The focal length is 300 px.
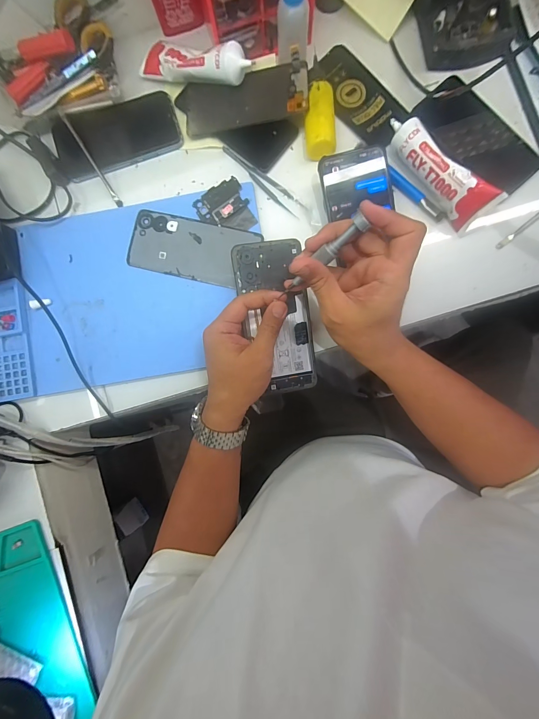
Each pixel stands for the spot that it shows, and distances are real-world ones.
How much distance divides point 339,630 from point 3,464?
1.400 ft

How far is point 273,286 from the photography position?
1.084 ft

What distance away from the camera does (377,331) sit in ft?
0.900

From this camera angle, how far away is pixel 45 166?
1.249 feet

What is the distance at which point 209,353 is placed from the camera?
30.6 cm

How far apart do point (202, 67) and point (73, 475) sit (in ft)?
1.808

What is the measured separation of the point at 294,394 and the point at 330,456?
0.165 m

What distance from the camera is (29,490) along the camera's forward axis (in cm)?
37.5

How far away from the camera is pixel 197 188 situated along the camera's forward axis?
395 millimetres

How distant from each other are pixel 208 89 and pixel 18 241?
309 millimetres

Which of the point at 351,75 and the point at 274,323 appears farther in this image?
the point at 351,75

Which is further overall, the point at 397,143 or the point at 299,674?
the point at 397,143

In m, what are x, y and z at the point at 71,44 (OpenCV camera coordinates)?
(-0.234, -0.371, 0.358)

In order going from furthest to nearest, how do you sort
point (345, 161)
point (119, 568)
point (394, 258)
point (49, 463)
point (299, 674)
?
1. point (119, 568)
2. point (49, 463)
3. point (345, 161)
4. point (394, 258)
5. point (299, 674)

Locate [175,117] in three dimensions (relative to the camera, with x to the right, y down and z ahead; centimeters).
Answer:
(-12.2, -31.4, 39.4)

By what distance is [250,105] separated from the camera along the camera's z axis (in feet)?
1.243

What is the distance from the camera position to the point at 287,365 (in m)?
0.344

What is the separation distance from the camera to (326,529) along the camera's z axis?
0.269 m

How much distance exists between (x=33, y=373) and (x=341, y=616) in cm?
41.1

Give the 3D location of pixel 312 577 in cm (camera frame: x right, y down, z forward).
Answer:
(3.3, 16.4, 22.8)

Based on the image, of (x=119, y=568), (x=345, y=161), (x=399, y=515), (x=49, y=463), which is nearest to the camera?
(x=399, y=515)

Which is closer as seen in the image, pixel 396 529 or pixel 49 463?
pixel 396 529

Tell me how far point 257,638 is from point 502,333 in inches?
26.32
